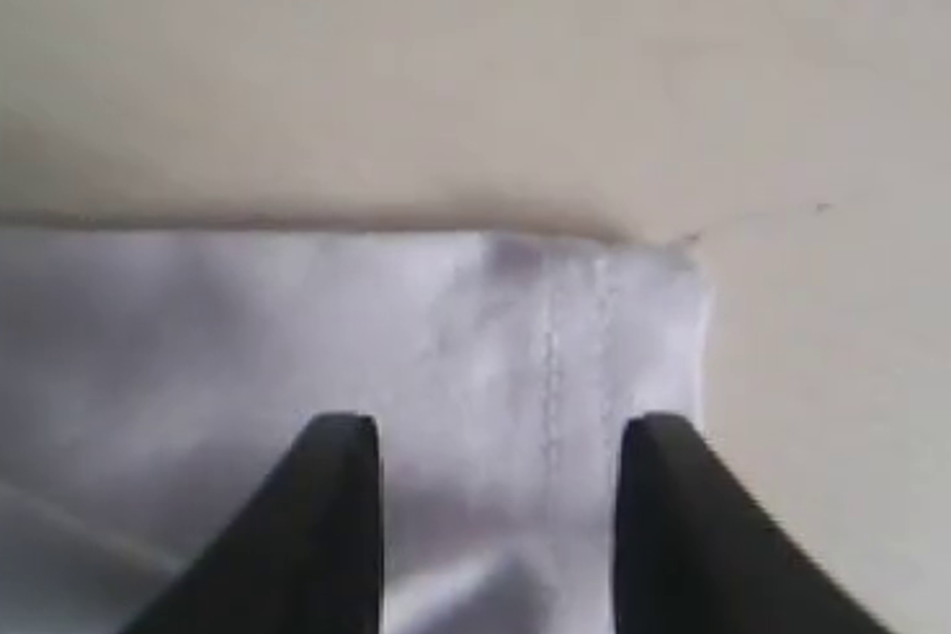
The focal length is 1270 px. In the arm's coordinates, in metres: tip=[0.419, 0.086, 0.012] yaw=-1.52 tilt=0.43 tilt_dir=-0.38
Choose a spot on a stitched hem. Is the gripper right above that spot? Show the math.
Stitched hem: at (563, 333)
Spot straight below the gripper: (434, 432)
Error right in the picture ≈ 0.016 m
Error up in the picture ≈ 0.011 m
Picture right, in the arm's axes = (cos(yaw), sin(yaw)) = (cos(-1.52), sin(-1.52)) = (0.051, -0.999)
Picture up, in the arm's axes = (-sin(yaw), cos(yaw)) = (0.999, 0.051)
Move = error right × picture right + error up × picture up = 0.016 × (0.051, -0.999) + 0.011 × (0.999, 0.051) = (0.012, -0.015) m
Target = tip + move = (0.419, 0.086) + (0.012, -0.015) = (0.431, 0.071) m
Distance to move = √(0.012² + (-0.015)²) = 0.019 m
Lined up (within 0.02 m)? 0.019 < 0.02, so yes
